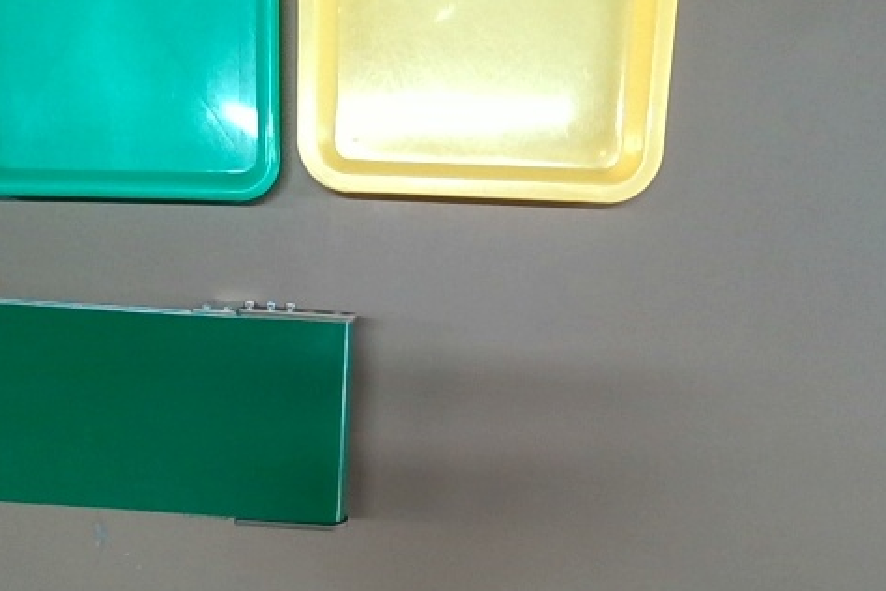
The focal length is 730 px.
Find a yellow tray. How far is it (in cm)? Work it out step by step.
Position in the image: (485, 47)
Edges: (300, 55), (670, 55)
Span in the image = 670 − 300 = 370 px
Physical span ≈ 26.5 cm
Distance = focal length × physical span ÷ span in the image = 730 × 26.5 ÷ 370 = 52.3 cm
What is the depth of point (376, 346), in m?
0.58
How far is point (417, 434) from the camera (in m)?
0.59
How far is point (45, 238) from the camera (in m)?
0.57
